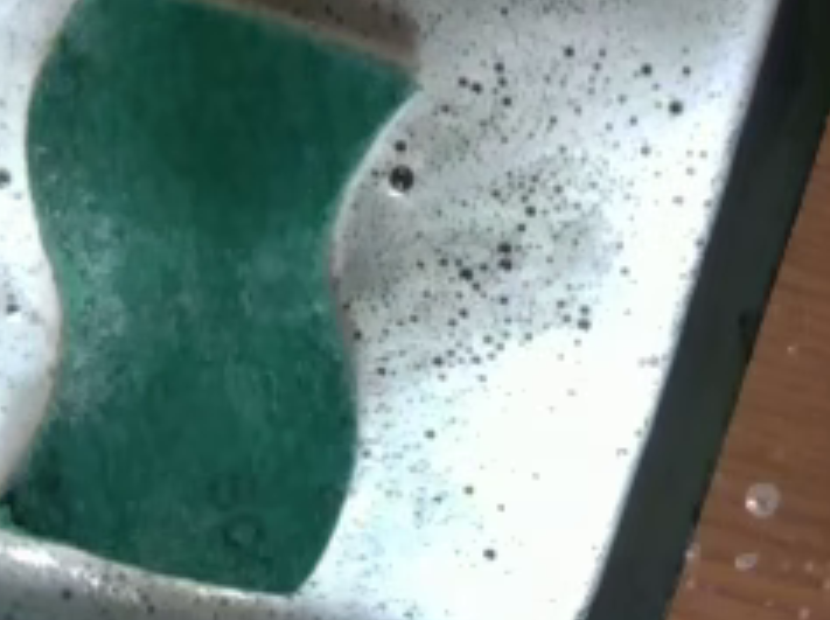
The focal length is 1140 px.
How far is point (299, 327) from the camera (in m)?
0.228
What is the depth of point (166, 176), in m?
0.220
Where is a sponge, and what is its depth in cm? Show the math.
Location: (197, 302)
Opposite edges: (149, 569), (232, 11)
Apparent size = √((232 - 149)² + (569 - 11)²) = 564 px
Physical size ≈ 11.2 cm
Depth = focal length · physical size / apparent size = 1140 · 11.2 / 564 = 22.6 cm
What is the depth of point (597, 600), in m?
0.272
